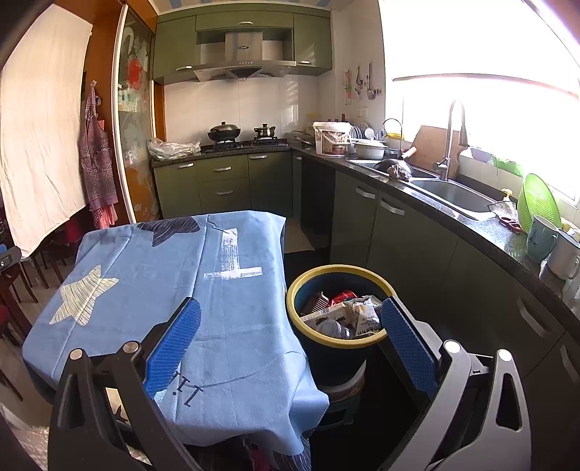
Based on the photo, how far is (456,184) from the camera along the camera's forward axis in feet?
2.671

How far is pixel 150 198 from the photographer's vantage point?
1.665m

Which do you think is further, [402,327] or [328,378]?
[328,378]

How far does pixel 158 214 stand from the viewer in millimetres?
1852

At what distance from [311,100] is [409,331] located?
105.81 inches

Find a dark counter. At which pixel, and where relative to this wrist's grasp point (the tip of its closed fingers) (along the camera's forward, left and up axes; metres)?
[435, 203], offset (0.426, -0.439, 0.143)

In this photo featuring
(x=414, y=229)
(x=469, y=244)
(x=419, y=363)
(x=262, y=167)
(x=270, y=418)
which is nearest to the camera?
(x=419, y=363)

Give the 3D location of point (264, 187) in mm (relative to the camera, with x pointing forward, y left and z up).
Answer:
(2016, 216, 482)

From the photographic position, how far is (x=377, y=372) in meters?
0.825

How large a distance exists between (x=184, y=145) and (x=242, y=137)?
69.5 cm

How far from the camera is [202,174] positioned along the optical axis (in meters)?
1.816

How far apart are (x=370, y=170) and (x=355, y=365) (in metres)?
0.816

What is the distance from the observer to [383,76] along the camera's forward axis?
4.040 ft

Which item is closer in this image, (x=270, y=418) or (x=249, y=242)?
(x=270, y=418)

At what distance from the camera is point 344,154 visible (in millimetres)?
1336

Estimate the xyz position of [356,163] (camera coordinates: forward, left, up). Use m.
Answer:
(1.097, -0.365, 0.404)

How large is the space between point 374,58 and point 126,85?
1.908 meters

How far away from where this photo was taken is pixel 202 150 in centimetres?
195.6

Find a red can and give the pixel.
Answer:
(342, 296)

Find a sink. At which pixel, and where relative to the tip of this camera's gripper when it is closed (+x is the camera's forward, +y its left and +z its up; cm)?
[456, 198], offset (68.1, -78.7, 23.0)
